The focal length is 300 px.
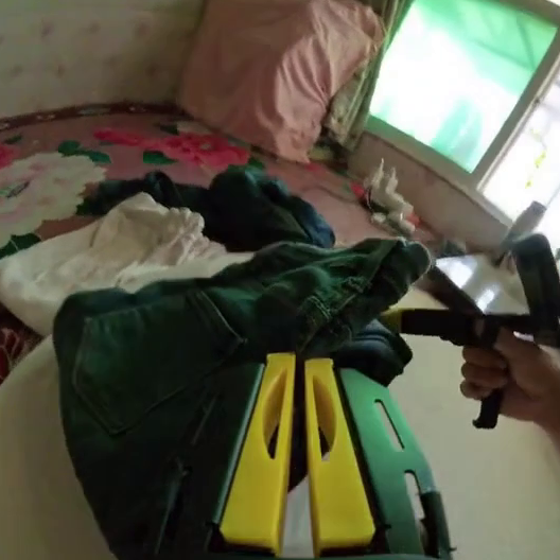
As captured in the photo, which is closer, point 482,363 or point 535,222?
point 482,363

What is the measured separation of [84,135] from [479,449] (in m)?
2.032

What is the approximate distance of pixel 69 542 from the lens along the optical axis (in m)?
0.172

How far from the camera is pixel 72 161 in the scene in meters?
1.046

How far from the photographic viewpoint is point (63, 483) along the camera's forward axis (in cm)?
21.9

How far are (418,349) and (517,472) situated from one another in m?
0.350

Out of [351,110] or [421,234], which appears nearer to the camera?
[421,234]

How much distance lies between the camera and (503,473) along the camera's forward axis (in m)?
0.384

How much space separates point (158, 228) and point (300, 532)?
2.050 feet

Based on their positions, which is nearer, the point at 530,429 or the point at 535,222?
the point at 530,429

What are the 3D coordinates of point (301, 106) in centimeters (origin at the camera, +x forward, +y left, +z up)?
(166.0, -11.1, 103.6)

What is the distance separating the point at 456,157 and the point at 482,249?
24.82 inches

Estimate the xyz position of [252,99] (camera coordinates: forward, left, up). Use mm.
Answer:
(1638, 166, 1073)

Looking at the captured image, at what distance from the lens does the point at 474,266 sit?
103.5cm

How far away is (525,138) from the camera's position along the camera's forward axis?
51.82 inches

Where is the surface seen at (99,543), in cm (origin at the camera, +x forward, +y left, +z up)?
(18.4, 19.2, -24.3)

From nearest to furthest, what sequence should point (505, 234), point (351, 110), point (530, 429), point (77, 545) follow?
point (77, 545), point (530, 429), point (505, 234), point (351, 110)

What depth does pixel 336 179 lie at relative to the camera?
65.40 inches

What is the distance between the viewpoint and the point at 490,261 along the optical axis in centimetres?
122.4

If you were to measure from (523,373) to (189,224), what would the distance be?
0.635 metres

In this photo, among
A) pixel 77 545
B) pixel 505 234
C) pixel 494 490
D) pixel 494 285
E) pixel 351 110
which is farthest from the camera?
pixel 351 110

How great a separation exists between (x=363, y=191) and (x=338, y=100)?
27.26 inches

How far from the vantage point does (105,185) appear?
0.839 metres
